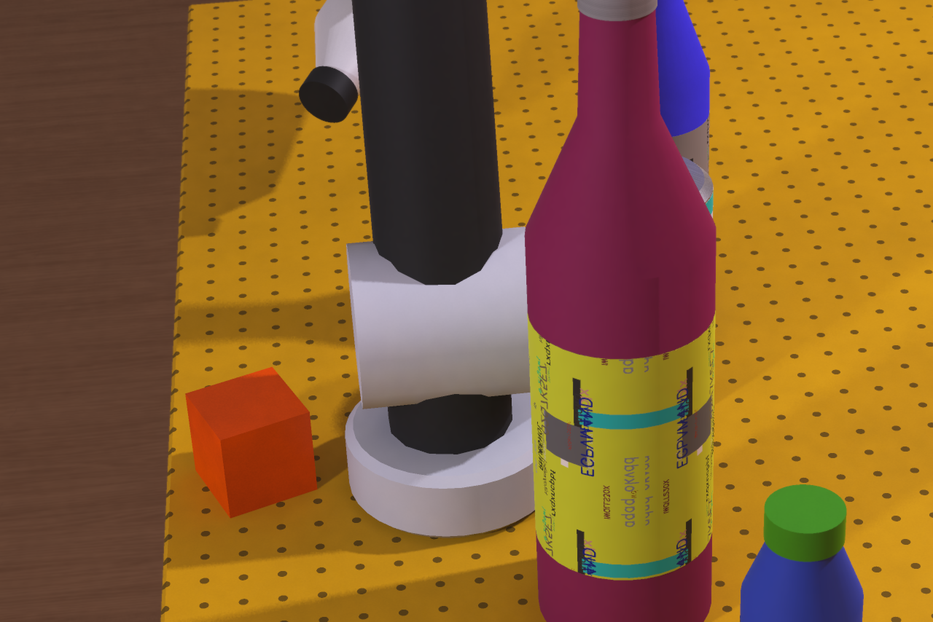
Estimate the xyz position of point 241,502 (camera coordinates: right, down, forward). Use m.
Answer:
(-0.105, 0.090, 1.059)

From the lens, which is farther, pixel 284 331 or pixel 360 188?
pixel 360 188

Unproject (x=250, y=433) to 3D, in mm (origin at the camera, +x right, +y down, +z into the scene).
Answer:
(-99, 57, 1043)

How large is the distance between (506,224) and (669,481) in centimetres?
38.5

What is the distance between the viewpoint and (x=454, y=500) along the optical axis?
3.358 ft

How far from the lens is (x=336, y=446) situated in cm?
110.6

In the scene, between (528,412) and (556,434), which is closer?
(556,434)

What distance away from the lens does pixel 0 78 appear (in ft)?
11.807

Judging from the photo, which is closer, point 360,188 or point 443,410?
point 443,410

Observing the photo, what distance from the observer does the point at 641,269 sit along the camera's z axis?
86.7 cm

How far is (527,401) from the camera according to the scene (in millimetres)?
1069

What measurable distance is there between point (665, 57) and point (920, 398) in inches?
8.29

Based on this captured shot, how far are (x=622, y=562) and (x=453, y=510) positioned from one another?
0.113m

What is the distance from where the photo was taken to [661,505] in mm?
927

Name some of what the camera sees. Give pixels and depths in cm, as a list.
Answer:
- cube (251, 441): 104.5 cm

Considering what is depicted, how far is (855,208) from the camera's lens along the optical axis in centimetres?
128.1

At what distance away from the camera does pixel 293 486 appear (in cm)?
106.9

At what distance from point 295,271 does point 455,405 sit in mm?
254
